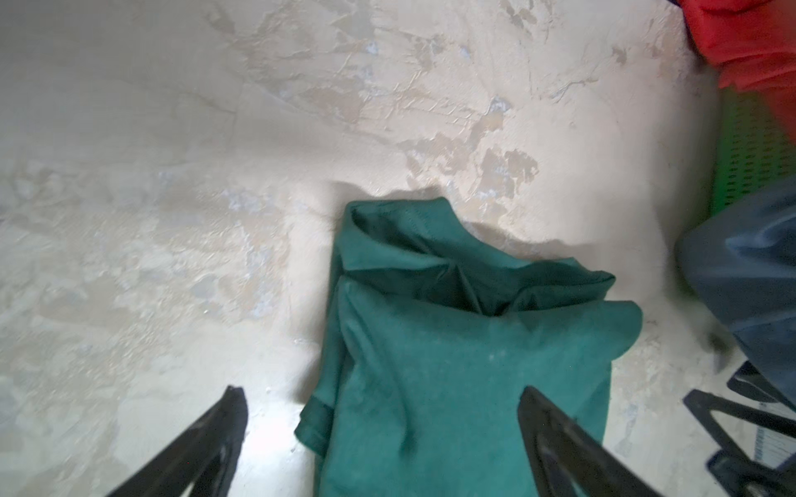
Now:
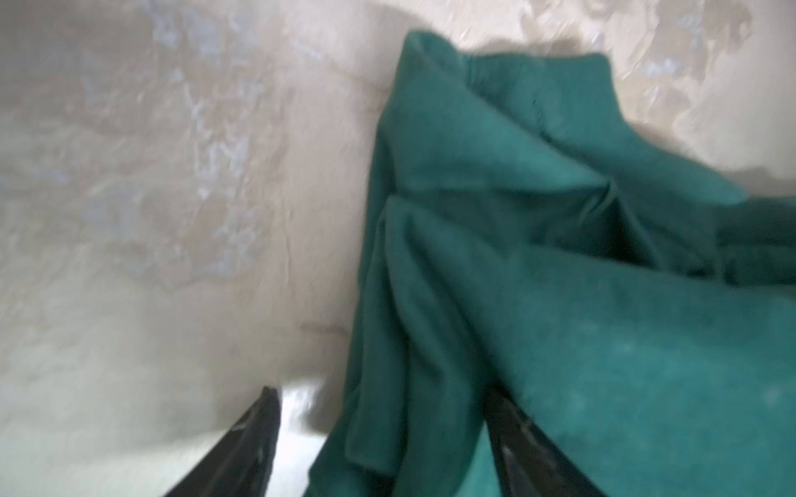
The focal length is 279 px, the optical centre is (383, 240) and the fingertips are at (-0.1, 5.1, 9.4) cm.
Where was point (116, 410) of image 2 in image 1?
[199, 389]
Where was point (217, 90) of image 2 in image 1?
[256, 227]
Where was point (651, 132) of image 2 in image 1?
[485, 227]
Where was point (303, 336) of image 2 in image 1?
[296, 346]
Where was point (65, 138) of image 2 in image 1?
[186, 255]
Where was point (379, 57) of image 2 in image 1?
[334, 205]
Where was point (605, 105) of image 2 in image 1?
[450, 221]
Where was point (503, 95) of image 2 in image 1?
[396, 221]
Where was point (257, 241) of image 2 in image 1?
[274, 298]
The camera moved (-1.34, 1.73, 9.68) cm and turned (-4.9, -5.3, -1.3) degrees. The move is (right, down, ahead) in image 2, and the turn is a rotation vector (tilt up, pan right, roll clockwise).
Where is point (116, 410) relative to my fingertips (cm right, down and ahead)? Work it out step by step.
In image 1: (199, 389)
Lens distortion: small
With the camera's turn undone = (199, 389) rotated by (4.9, 5.3, 1.3) degrees = (237, 349)
Parallax in x = 237 − 116 = 121 px
Pixels from centre = 237 − 383 = -146 px
Depth = (focal length × move right − pixels from centre × move ahead) / parallax = (279 × (-1.34) − (-146) × 9.68) / 121 = (-373.86 − (-1413.28)) / 121 = 1039.42 / 121 = 8.6 cm
Right of the camera ≈ -8.3 cm
Down from the camera ≈ 4.9 cm
From the fingertips = (right, down, depth) − fingertips = (-8.3, 4.9, 8.6) − (-0.1, 5.1, 9.4) = (-8.2, -0.2, -0.8) cm
Between the fingers? no
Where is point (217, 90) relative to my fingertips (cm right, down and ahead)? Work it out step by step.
In image 1: (256, 227)
Lens distortion: small
With the camera's turn undone = (256, 227) rotated by (4.9, 5.3, 1.3) degrees = (286, 201)
Parallax in y = 201 − 90 = 111 px
Pixels from centre = 201 − 240 = -39 px
Depth = (focal length × move down − pixels from centre × move ahead) / parallax = (279 × 1.73 − (-39) × 9.68) / 111 = (482.67 − (-377.52)) / 111 = 860.19 / 111 = 7.7 cm
Right of the camera ≈ -4.6 cm
Down from the camera ≈ -3.9 cm
From the fingertips = (right, down, depth) − fingertips = (-4.6, -3.9, 7.7) − (-0.1, 5.1, 9.4) = (-4.5, -9.0, -1.7) cm
Between the fingers? no
